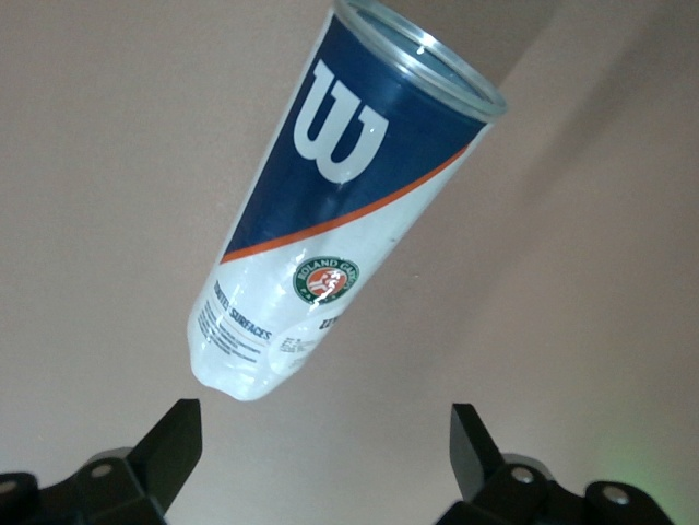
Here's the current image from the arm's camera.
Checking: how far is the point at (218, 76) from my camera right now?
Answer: 21.0 cm
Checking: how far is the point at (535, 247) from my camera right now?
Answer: 24.1 cm
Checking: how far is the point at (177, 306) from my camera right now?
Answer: 31.2 cm
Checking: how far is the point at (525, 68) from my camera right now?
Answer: 18.9 cm
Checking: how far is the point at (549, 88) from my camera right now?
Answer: 19.2 cm
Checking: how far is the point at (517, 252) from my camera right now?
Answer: 24.4 cm
